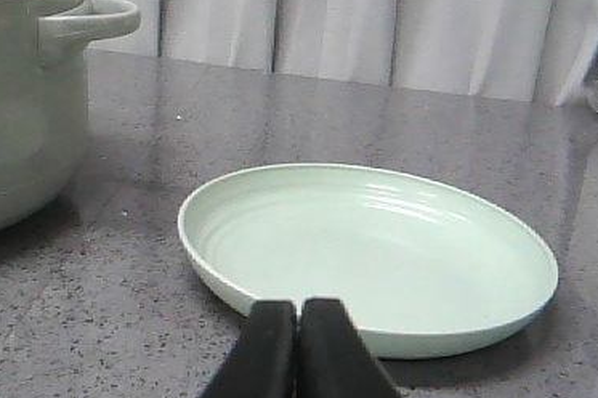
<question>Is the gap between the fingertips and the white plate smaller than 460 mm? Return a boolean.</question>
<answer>True</answer>
